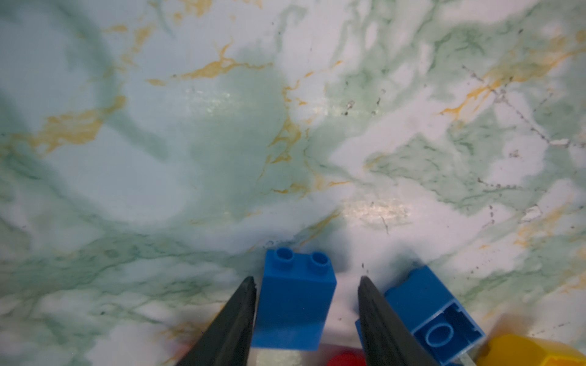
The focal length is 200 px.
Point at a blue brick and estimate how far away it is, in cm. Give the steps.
Position in the image: (298, 287)
Endpoints: (260, 295), (329, 306)
Size in the image = sqrt((329 - 260)^2 + (306 - 295)^2) = 70 px
Physical size: about 3.1 cm
Distance from the camera = focal length * physical size / size in the image = 200 * 3.1 / 70 = 8.9 cm
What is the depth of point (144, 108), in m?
0.076
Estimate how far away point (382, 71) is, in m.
0.081
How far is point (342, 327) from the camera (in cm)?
11.7
